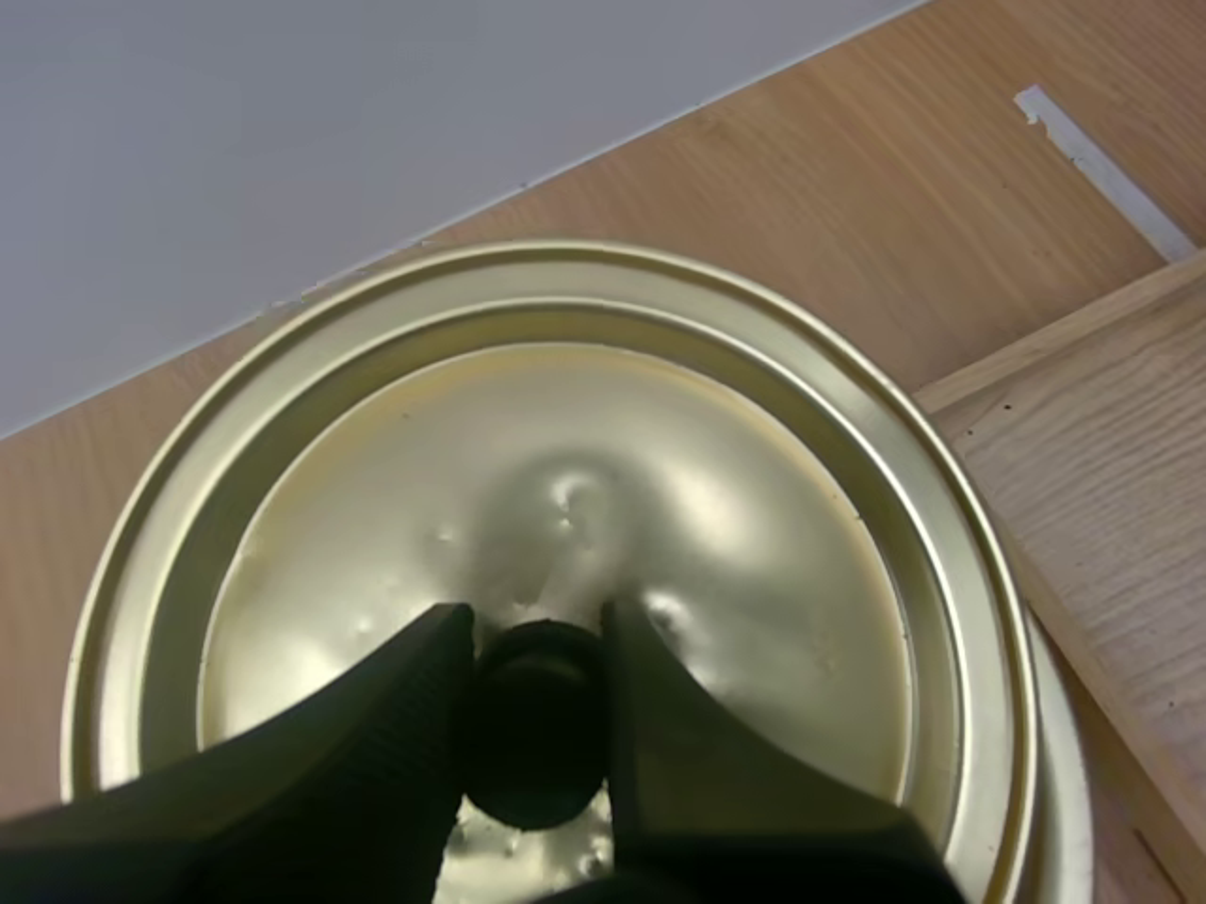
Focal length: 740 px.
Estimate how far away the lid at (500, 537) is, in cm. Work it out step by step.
Real span: about 15.8 cm
Endpoints: (134, 495), (1014, 597)
Span in the image = sqrt((1014 - 134)^2 + (597 - 495)^2) = 886 px
Distance = focal length * real span / span in the image = 740 * 15.8 / 886 = 13.2 cm
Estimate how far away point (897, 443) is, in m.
0.133
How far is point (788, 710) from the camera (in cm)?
13.4
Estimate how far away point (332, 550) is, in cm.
14.0
